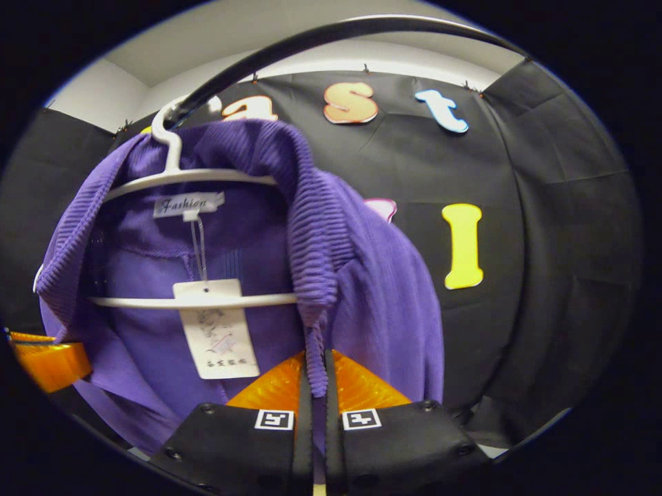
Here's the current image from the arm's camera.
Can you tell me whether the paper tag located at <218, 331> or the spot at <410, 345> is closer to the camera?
The paper tag located at <218, 331>.
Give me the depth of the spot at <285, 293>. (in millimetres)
~134 millimetres.
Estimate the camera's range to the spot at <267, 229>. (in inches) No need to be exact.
~5 inches.
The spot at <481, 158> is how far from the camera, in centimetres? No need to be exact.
~66 centimetres.
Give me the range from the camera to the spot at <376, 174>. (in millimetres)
~640 millimetres.
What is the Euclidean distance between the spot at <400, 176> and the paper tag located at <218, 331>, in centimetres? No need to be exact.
~67 centimetres.
